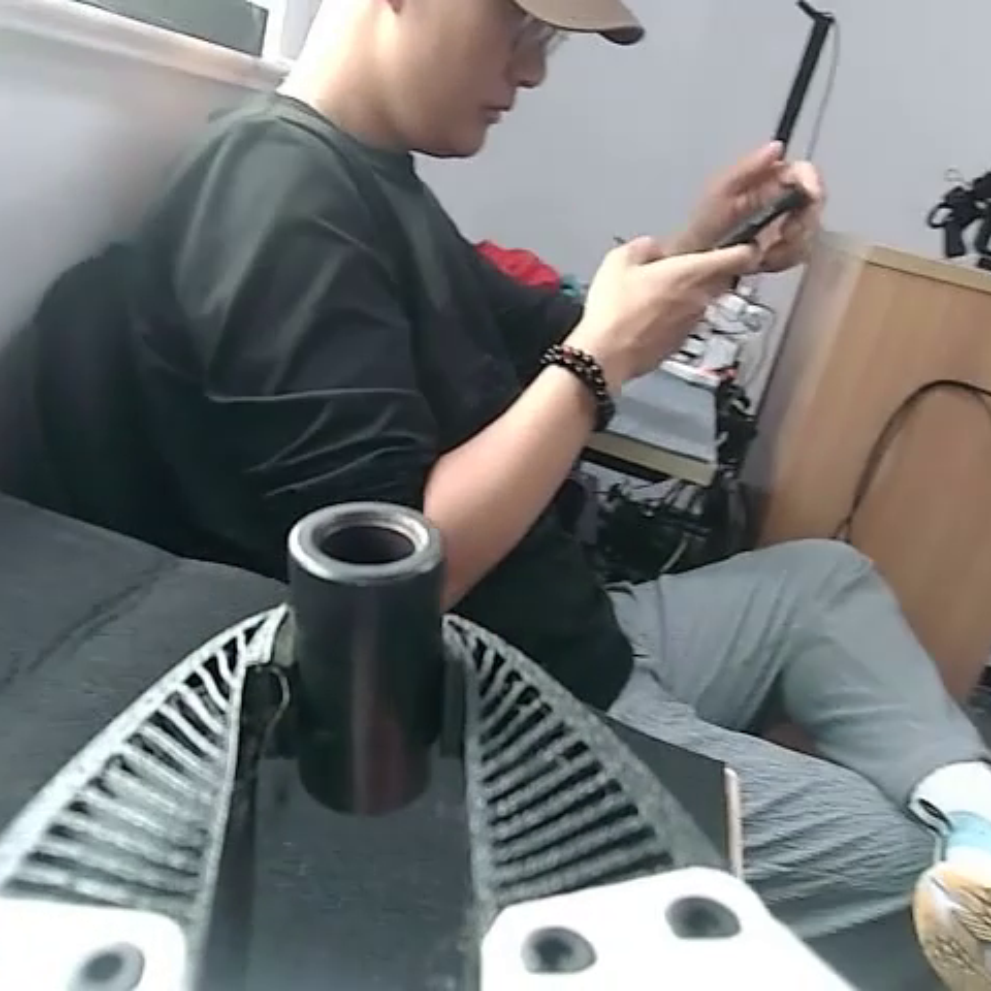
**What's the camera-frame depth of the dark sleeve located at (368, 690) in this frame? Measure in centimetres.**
Somewhere near 11.9 cm.

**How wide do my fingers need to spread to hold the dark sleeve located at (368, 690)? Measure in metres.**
About 0.020 m.

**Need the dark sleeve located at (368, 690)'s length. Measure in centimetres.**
Probably 4.2 cm.

